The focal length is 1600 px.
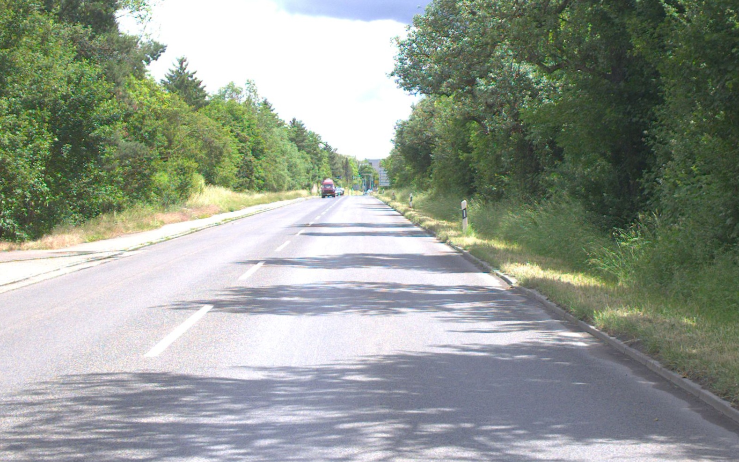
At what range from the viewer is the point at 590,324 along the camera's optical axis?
56.8 feet

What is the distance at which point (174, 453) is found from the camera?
9.23m

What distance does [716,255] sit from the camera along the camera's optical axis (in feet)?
65.0

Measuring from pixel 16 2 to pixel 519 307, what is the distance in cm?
2741

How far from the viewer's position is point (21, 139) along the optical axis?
42.2m

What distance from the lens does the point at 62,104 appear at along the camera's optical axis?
52357 mm

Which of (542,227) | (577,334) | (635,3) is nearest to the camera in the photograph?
(577,334)

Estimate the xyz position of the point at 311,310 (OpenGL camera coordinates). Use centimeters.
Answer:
(-72, -98, -1993)

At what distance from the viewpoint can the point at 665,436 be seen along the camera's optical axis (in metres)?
9.82

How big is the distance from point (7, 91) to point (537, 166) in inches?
689

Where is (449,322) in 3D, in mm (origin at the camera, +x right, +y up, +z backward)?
(902, -1027, -18131)

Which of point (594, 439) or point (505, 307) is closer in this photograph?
point (594, 439)

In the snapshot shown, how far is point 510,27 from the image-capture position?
115 feet

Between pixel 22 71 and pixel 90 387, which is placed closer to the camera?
pixel 90 387

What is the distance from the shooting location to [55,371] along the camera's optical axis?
44.2 ft

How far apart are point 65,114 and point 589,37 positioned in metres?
20.6

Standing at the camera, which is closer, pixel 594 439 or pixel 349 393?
pixel 594 439

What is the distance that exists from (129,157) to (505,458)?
50211 mm

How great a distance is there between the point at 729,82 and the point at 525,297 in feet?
13.9

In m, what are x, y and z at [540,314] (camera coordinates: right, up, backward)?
(2.06, -1.00, -19.34)

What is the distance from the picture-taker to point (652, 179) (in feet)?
105

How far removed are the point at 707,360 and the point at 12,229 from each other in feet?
129

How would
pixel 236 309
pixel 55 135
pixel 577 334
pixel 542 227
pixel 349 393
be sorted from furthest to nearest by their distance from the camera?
pixel 55 135 > pixel 542 227 > pixel 236 309 > pixel 577 334 > pixel 349 393
